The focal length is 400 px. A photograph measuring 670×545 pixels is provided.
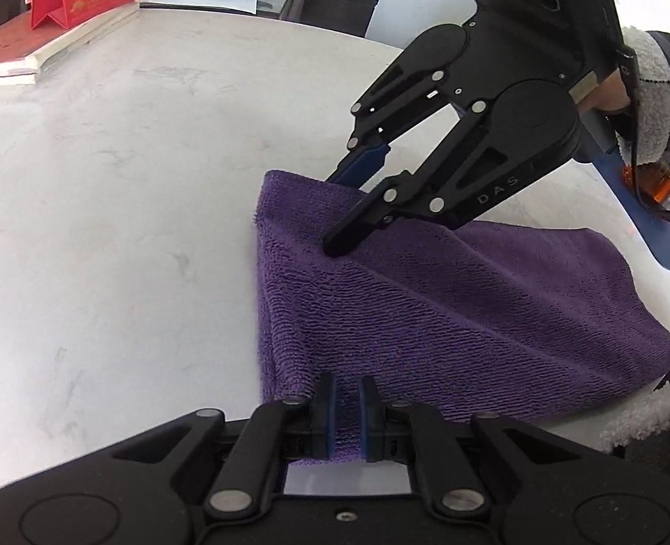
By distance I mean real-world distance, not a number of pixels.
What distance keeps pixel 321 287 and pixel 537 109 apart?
0.134 meters

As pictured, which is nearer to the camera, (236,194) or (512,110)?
(512,110)

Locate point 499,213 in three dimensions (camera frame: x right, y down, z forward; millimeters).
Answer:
(138, -51, 311)

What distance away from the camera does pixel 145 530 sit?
4.4cm

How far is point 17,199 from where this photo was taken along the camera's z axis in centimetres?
19.4

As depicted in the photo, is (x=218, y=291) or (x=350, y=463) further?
(x=218, y=291)

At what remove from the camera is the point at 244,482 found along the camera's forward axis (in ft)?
0.207

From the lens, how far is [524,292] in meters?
0.229

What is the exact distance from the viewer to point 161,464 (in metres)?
0.065

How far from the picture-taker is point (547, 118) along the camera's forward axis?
145 millimetres

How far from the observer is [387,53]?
528mm

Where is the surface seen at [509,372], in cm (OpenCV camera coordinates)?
(9.4, 5.3, 19.2)

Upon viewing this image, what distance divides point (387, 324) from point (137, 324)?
122 mm

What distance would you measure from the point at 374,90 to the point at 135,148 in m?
0.171

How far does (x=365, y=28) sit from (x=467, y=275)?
1691 millimetres

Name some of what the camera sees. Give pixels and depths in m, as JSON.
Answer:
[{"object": "marble table", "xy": [75, 247], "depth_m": 0.186}]

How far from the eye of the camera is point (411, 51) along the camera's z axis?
0.695 feet

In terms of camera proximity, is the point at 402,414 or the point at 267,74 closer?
the point at 402,414
